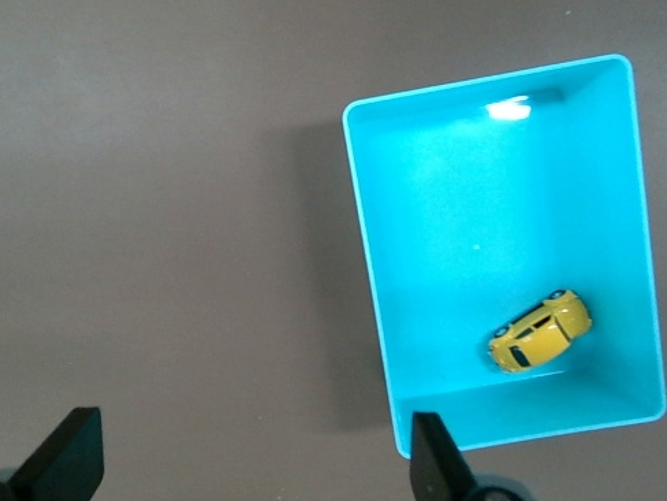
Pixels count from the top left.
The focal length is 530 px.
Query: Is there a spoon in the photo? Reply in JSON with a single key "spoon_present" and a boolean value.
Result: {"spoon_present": false}
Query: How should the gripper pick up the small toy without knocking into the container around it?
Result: Lower straight down, grip its sides gently
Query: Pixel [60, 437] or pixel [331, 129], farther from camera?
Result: pixel [331, 129]
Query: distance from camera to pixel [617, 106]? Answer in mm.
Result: 458 mm
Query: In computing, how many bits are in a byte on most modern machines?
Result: Eight bits
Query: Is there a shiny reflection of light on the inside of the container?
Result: Yes, there is a bright reflection near its top edge.
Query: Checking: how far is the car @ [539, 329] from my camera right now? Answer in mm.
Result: 539 mm
